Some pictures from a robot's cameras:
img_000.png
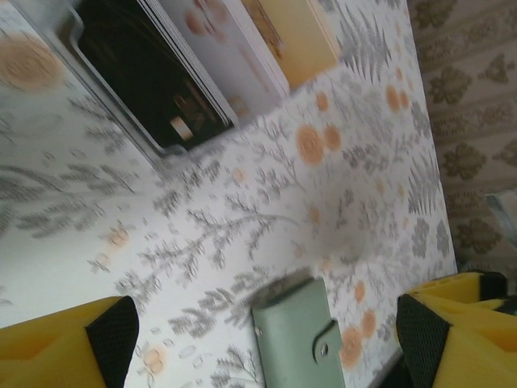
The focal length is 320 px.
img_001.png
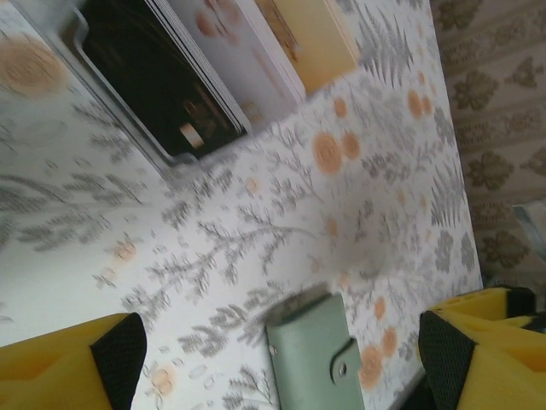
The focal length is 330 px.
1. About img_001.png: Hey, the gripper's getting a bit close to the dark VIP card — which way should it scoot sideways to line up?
left
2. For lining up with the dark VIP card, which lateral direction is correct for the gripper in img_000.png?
left
